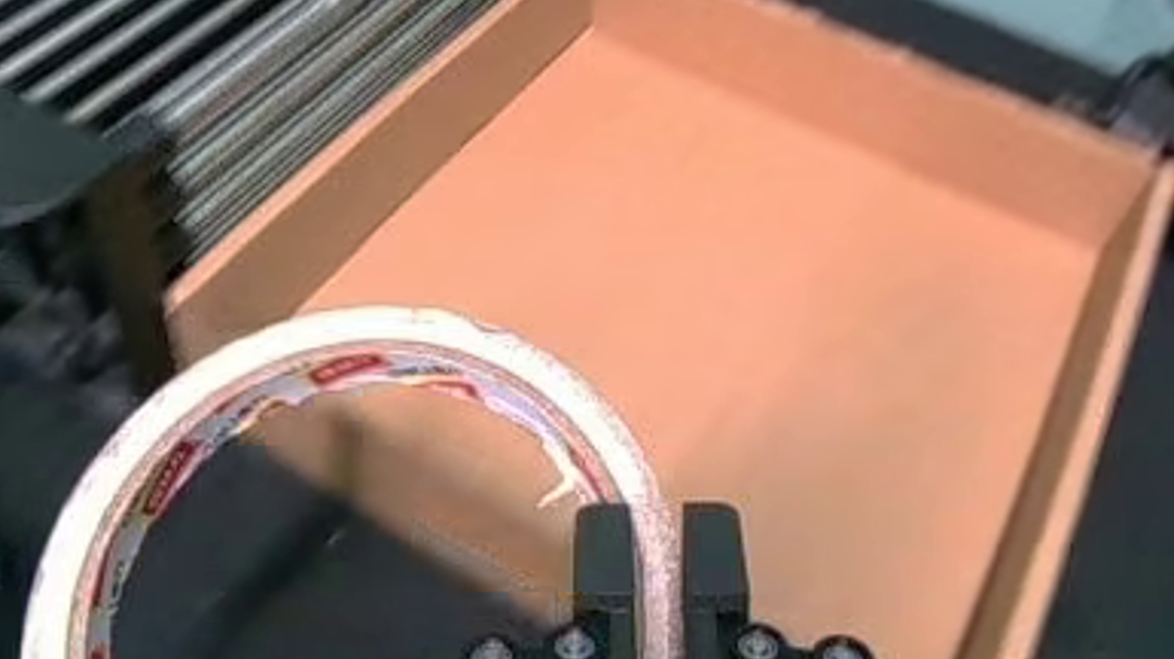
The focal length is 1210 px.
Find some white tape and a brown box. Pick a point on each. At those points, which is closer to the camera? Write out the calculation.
White tape: pixel (291, 364), depth: about 19.2 cm
Brown box: pixel (846, 276), depth: about 35.8 cm
Compare the depths: 19.2 < 35.8
Closer: white tape
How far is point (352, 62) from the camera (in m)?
0.322
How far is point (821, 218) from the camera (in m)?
0.375
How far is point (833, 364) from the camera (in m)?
0.332
